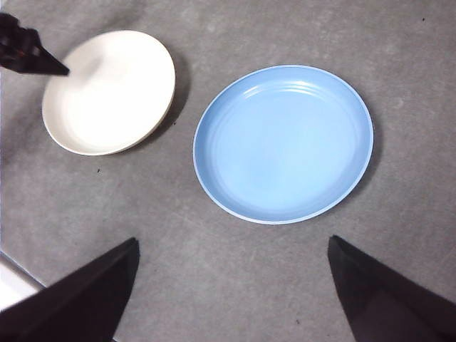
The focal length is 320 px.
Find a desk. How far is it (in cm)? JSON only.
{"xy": [178, 270], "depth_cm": 35.5}
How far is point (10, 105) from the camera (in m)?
0.552
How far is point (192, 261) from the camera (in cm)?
35.5
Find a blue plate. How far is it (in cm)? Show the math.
Pixel: (283, 142)
Endpoints: (198, 177), (368, 111)
Size in pixels = sqrt((368 - 198)^2 + (177 - 111)^2) = 182 px
Real size: about 19.9 cm
Distance from the camera = focal length * real size / size in pixels = 320 * 19.9 / 182 = 35.0 cm
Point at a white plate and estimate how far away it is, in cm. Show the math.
Pixel: (110, 92)
Endpoints: (51, 137), (167, 50)
Size in pixels = sqrt((167 - 51)^2 + (137 - 50)^2) = 145 px
Real size: about 20.0 cm
Distance from the camera = focal length * real size / size in pixels = 320 * 20.0 / 145 = 44.1 cm
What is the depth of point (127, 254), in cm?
11.0
